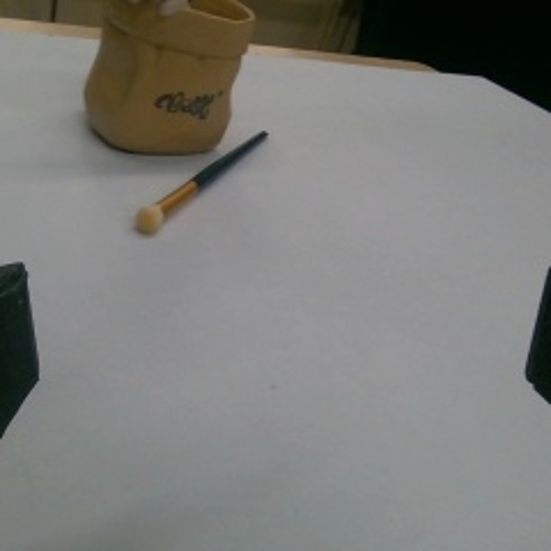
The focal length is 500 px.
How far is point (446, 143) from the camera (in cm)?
43.5
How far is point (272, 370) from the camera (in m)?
0.18
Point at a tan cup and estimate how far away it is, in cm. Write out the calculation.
Location: (166, 63)
Edge pixels: (88, 76), (235, 76)
Apparent size = 235 - 88 = 147 px
Real size: about 7.8 cm
Depth = focal length * real size / apparent size = 500 * 7.8 / 147 = 26.5 cm
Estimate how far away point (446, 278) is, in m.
0.26
